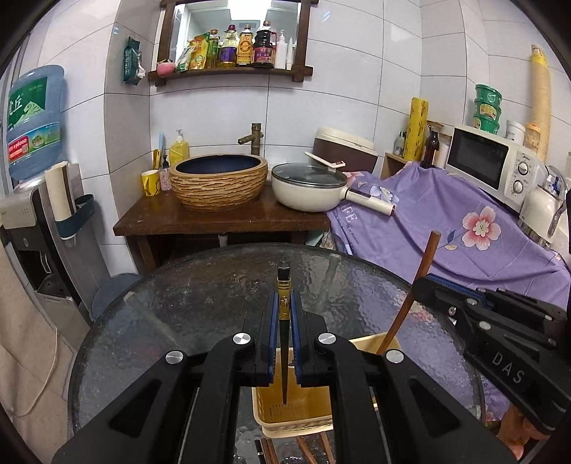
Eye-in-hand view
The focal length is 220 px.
Does the surface at (x=397, y=153) appear deeper in the image than the surface at (x=433, y=210)? Yes or no?

Yes

the camera and the surface at (x=415, y=164) more than 2m apart? Yes or no?

No

Could you figure out which of the surface at (x=435, y=115) and the surface at (x=257, y=414) is farther away?

surface at (x=435, y=115)

Please report the distance between the lens and the surface at (x=206, y=312). Give it in m. Just the number.

0.386

The surface at (x=241, y=306) — depth, in m? Just the number.

0.409

Can you measure the surface at (x=433, y=210) to the surface at (x=397, y=153), in m? Just the number.

0.511

What distance is there between the surface at (x=257, y=414) and the surface at (x=206, y=312), in m? Just the number.

0.292

